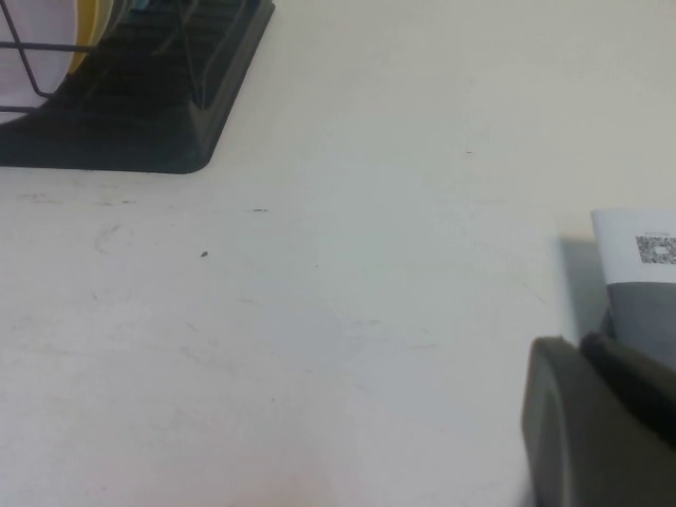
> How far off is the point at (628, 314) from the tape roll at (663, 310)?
No tape roll in view, so I can't say.
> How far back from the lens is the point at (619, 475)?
0.070 meters.
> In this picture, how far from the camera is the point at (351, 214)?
0.367 meters.
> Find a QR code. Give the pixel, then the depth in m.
(646, 257), 0.297 meters
